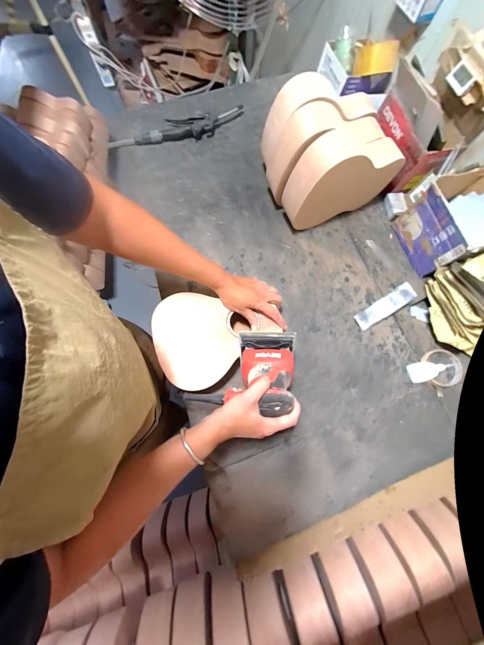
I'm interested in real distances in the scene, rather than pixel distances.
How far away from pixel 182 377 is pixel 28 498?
316 millimetres

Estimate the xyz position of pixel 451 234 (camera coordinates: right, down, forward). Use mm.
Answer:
(445, -186, 503)

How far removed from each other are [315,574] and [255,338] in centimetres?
48.5

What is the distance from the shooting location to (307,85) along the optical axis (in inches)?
18.73

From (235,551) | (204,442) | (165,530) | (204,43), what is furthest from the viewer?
(204,43)

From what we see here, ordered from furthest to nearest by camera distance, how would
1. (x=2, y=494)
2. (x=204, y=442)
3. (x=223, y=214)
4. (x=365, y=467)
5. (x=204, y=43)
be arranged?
(x=204, y=43) → (x=223, y=214) → (x=365, y=467) → (x=204, y=442) → (x=2, y=494)

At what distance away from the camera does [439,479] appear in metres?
0.51

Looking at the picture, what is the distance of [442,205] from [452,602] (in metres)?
0.82

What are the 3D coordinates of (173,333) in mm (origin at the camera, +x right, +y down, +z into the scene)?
(-142, 23, 493)

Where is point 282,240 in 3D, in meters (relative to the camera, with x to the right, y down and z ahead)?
(0.108, -0.217, 0.629)

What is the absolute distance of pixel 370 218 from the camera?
646 millimetres

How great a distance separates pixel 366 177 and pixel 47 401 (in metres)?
0.66

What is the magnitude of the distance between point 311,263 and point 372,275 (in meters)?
0.16

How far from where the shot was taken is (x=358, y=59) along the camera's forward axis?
25.30 inches

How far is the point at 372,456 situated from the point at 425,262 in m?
0.47

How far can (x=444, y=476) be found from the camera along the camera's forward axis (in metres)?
0.51

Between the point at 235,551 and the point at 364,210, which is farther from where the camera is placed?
the point at 364,210

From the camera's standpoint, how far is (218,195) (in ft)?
2.13

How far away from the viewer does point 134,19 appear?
1.43 metres

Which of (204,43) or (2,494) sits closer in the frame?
(2,494)

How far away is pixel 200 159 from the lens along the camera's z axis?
2.224 ft

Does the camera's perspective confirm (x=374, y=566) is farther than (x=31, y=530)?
Yes

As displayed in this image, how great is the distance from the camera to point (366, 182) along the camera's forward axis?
0.54m
